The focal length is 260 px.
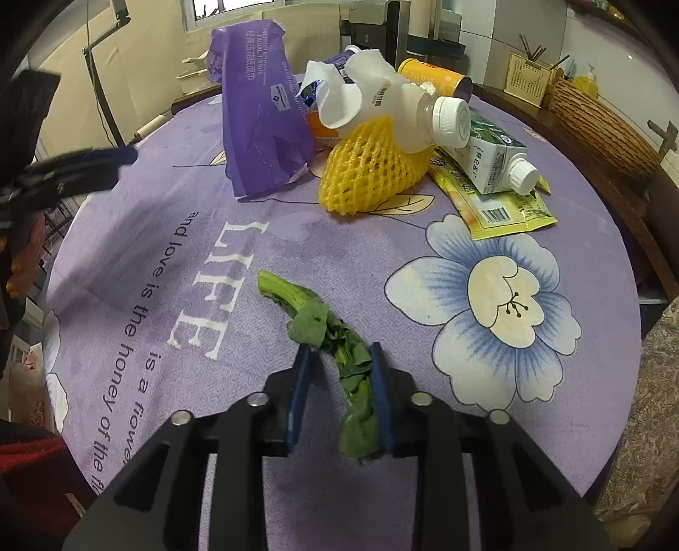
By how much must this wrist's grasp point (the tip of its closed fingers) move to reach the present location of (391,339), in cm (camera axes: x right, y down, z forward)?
(2.5, -0.9, 0.0)

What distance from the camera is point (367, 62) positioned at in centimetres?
12.1

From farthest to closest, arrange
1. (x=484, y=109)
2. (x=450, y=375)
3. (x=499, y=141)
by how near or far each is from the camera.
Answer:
(x=484, y=109) > (x=499, y=141) > (x=450, y=375)

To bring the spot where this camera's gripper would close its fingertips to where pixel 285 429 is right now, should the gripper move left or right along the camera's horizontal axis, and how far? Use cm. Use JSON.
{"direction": "left", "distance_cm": 1.8}

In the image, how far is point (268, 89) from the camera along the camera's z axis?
14.1cm

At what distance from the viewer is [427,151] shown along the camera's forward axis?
178 millimetres

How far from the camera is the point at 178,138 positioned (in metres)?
0.290

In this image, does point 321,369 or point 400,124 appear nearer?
point 321,369

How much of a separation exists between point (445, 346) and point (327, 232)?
0.102 m

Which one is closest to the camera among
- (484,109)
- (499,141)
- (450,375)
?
(450,375)

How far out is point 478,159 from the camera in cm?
16.0

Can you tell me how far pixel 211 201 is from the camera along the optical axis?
0.195m

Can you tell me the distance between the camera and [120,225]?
0.192 meters

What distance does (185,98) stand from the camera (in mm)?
414

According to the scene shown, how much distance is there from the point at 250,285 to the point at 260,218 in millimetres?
58

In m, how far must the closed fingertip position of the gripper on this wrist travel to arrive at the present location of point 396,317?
0.035

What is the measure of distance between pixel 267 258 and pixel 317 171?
98 millimetres

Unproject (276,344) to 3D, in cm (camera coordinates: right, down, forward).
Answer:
(-3.3, 3.0, 12.9)

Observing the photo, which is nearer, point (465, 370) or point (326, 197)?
point (465, 370)

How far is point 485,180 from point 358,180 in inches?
3.91

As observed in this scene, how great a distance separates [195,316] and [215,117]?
360mm

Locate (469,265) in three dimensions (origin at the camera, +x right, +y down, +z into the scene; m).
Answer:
(0.083, -0.013, 0.152)

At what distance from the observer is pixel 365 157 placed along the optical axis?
14.9cm

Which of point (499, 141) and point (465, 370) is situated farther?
point (499, 141)

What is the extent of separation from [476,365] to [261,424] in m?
0.107

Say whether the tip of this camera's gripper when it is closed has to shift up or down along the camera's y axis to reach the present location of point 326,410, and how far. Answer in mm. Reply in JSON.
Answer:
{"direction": "down", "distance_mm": 21}

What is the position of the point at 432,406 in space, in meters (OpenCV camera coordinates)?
(0.028, 0.037, 0.071)
